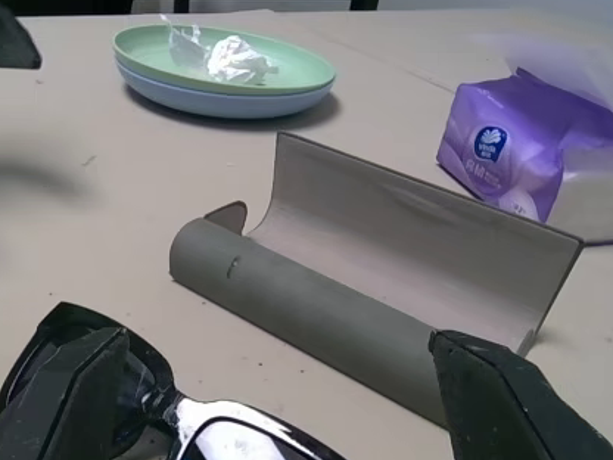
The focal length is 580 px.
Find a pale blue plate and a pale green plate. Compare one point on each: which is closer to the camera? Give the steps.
Pale blue plate: at (183, 99), depth ≈ 43.2 cm
Pale green plate: at (296, 72), depth ≈ 51.9 cm
Comparison: 43.2 < 51.9
Closer to the camera: pale blue plate
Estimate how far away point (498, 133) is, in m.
0.35
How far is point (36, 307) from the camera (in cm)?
24.5
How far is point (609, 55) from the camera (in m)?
0.80
